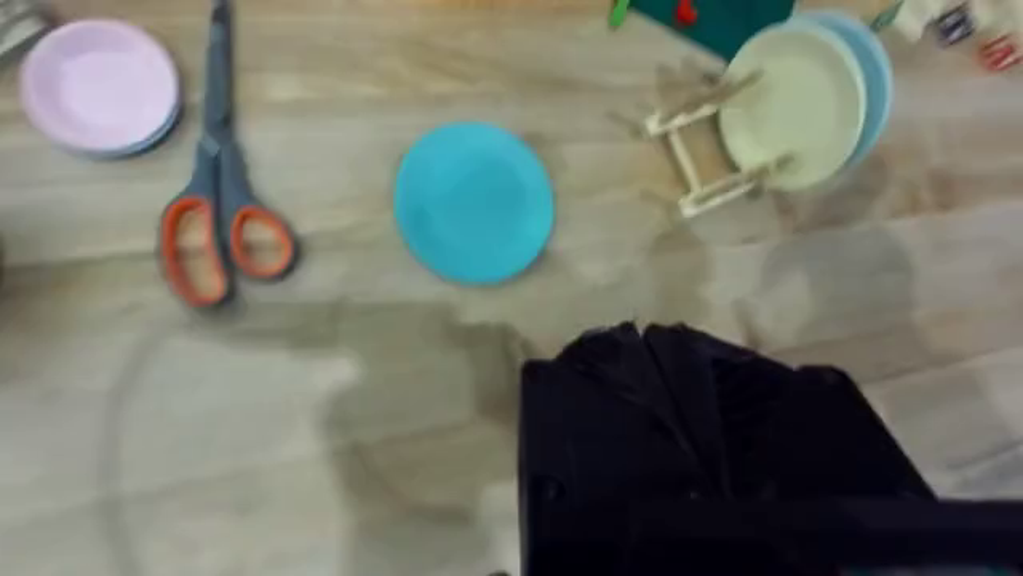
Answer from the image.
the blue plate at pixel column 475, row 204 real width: 0.11m
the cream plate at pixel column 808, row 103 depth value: 0.41m
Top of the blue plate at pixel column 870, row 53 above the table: 0.12m
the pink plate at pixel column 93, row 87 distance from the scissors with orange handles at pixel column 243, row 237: 0.12m
